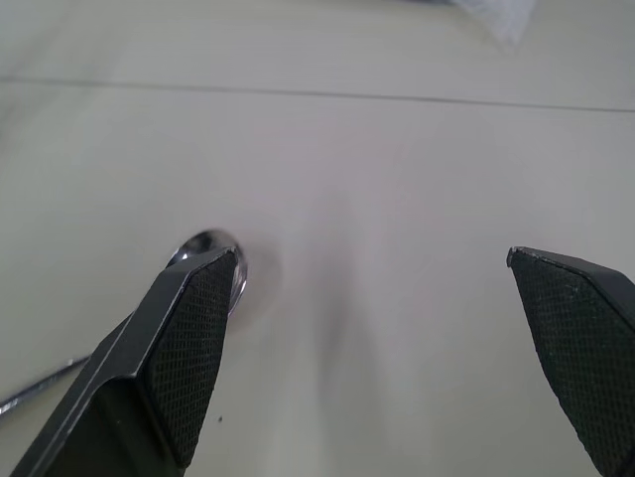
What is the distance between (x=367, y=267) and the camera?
0.191 meters

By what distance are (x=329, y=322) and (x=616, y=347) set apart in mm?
118

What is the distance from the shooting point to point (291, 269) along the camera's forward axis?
191 millimetres

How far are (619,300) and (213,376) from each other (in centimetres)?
7.7

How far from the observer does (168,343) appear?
63 millimetres

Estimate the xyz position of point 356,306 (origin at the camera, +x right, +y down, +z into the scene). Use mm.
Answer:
(20, 31, 177)

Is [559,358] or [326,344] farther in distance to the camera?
[326,344]

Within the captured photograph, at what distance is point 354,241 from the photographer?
0.665ft

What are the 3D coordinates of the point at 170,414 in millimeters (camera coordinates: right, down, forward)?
(-23, 28, 63)

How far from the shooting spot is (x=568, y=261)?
8.2 cm

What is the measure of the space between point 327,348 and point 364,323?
0.020 m

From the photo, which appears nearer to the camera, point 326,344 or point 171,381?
point 171,381

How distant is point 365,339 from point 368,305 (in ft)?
0.056

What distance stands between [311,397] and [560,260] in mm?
101

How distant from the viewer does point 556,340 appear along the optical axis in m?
0.082

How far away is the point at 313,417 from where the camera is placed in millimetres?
143

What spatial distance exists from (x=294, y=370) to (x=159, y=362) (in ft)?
0.333

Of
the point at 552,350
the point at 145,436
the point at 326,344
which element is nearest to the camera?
the point at 145,436

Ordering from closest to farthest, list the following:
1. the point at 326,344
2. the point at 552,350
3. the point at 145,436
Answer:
the point at 145,436
the point at 552,350
the point at 326,344

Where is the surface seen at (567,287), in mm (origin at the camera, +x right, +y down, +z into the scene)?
(51, 10, 78)

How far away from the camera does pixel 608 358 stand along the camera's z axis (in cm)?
6.6

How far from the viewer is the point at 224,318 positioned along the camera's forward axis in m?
0.091
